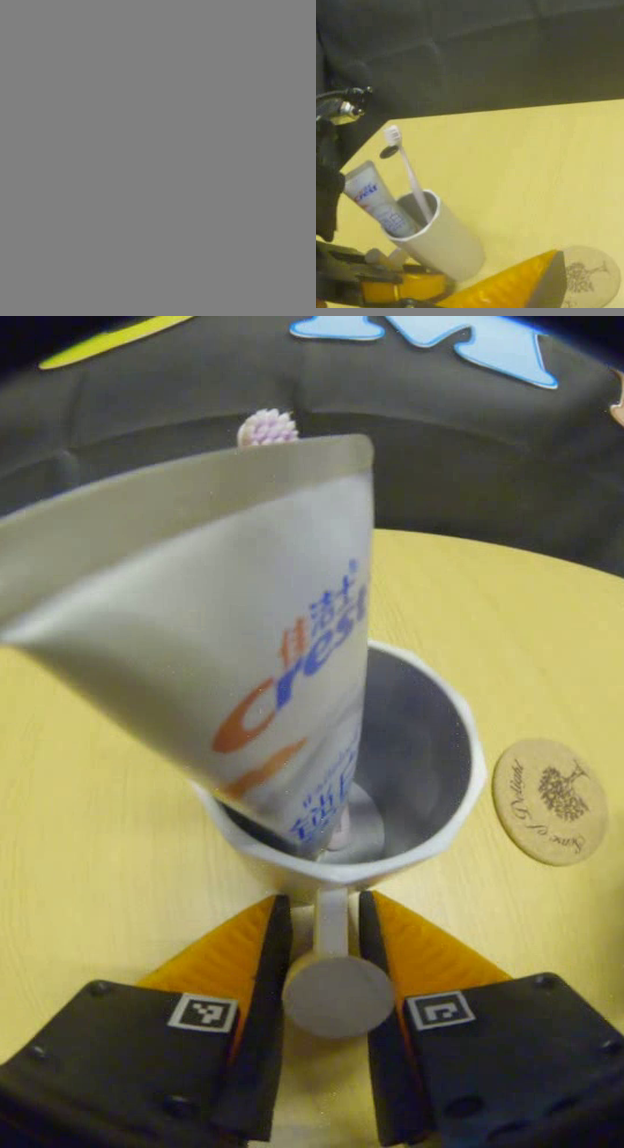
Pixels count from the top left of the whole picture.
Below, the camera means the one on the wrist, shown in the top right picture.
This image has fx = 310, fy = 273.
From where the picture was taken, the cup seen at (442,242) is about 28.3 centimeters away.
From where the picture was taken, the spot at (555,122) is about 52.7 centimeters away.
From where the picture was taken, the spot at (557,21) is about 54.2 centimeters away.
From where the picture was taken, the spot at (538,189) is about 39.2 centimeters away.
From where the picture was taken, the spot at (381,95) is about 94.4 centimeters away.
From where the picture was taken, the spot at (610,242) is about 27.2 centimeters away.
